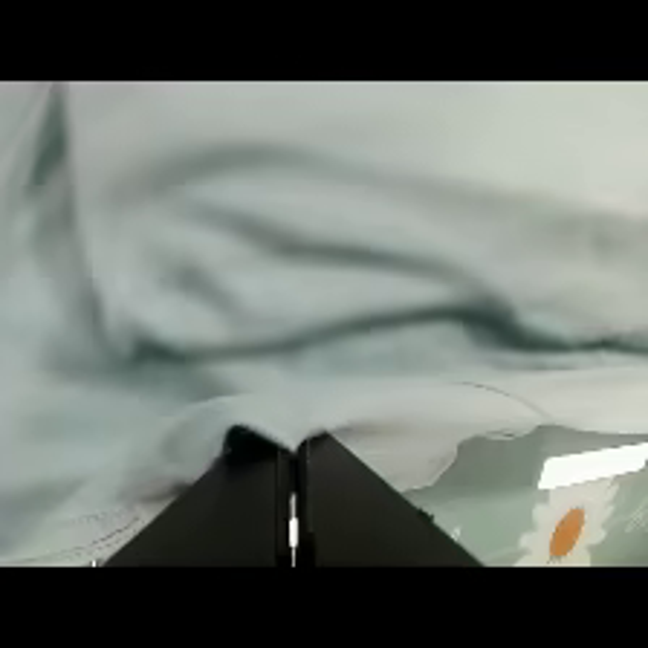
Question: What depth would a depth sensor at the camera report for point [580, 472]? Reply in plain English.
Answer: Point [580, 472] appears at a camera distance of 47.1 centimeters.

Question: If you measured straight from point [580, 472] to point [487, 501] with a ruler, what would you get? Reply in plain English.
Answer: A straight line from point [580, 472] to point [487, 501] would be 9.9 centimeters long.

Question: I want to know how far point [585, 536] is from point [530, 499]. Reply in plain English.
Answer: The segment joining point [585, 536] and point [530, 499] has a length of 10.0 centimeters.

Question: How far does the camera sit from point [585, 536]? Reply in plain English.
Answer: Point [585, 536] has a depth from the camera of 50.8 centimeters.

Question: How much distance separates the camera from point [530, 499]? Reply in plain English.
Answer: Looking through the camera, point [530, 499] is about 44.3 centimeters away.

Question: the camera and point [487, 501] more than 90 centimeters apart? Yes or no?
Answer: No.

Question: Estimate how far from the lens point [637, 499] is. Reply in plain English.
Answer: The range from the camera to point [637, 499] is 54.4 centimeters.

Question: If I drew a straight line from point [603, 507] to point [646, 527], how long would it be? Reply in plain English.
Answer: Point [646, 527] lies at a distance from point [603, 507] of about 9.4 centimeters.

